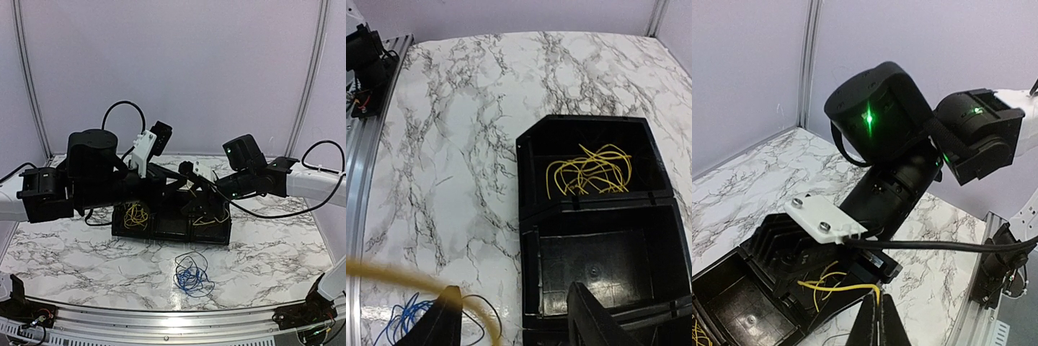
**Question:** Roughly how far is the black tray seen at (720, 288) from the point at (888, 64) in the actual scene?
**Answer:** About 434mm, straight-line.

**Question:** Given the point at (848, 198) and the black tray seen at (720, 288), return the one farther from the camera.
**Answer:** That's the black tray seen at (720, 288).

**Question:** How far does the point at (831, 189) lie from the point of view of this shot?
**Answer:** Looks like 626mm.

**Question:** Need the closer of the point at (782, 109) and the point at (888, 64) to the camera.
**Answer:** The point at (888, 64) is nearer the lens.

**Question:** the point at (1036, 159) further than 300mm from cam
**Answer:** Yes

